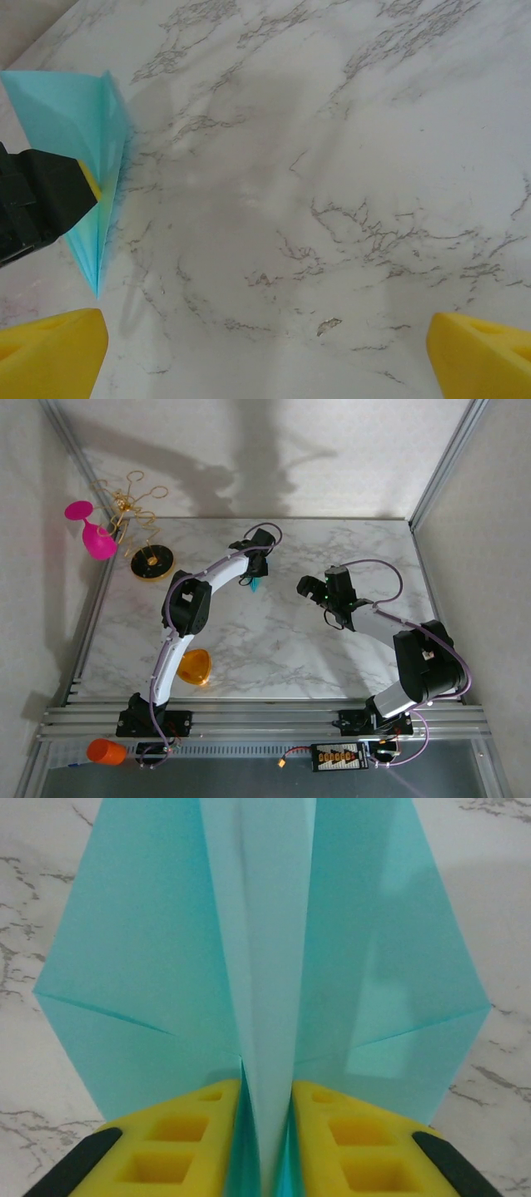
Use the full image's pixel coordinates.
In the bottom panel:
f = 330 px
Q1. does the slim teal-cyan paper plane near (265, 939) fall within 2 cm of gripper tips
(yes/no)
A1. no

